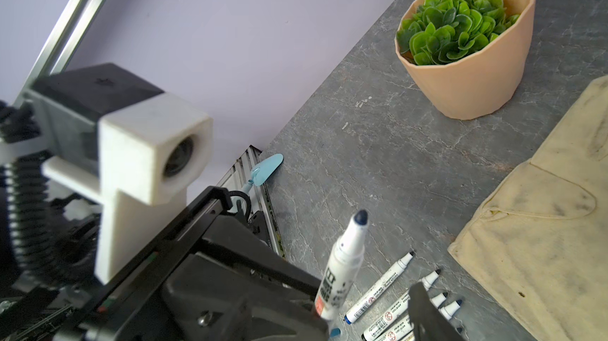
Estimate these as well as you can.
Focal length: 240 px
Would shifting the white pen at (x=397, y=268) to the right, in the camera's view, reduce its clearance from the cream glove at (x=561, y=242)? yes
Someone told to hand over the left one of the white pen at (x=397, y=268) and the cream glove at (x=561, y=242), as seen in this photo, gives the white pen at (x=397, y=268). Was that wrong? no
